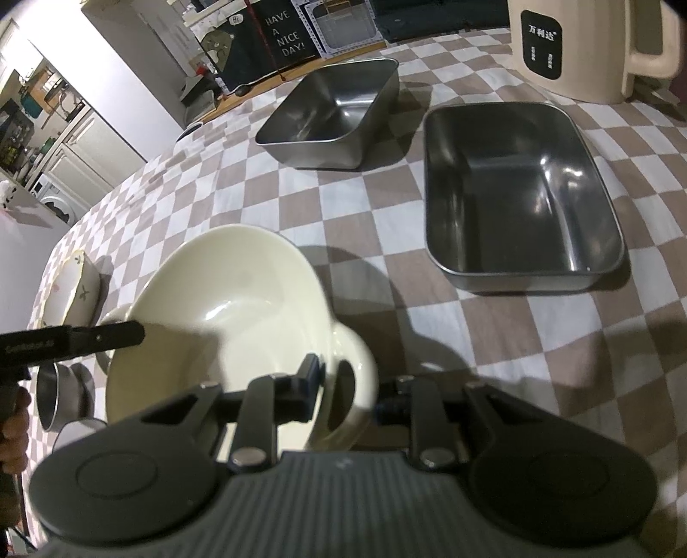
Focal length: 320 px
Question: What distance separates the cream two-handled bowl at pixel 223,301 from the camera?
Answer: 20.5 centimetres.

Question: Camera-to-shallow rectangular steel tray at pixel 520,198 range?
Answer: 18.7 centimetres.

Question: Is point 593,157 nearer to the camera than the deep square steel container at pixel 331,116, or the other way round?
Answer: Point 593,157.

